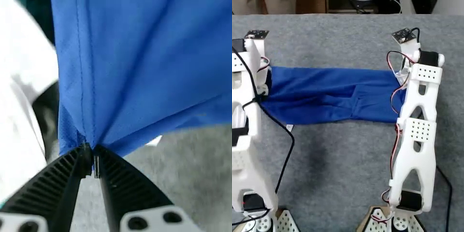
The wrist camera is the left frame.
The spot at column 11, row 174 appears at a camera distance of 0.21 metres.
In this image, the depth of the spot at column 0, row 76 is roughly 0.16 metres.
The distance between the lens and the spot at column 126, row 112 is 0.16 metres.
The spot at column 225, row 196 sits 0.25 metres from the camera.
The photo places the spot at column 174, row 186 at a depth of 0.24 metres.
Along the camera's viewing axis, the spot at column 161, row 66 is 0.16 metres out.
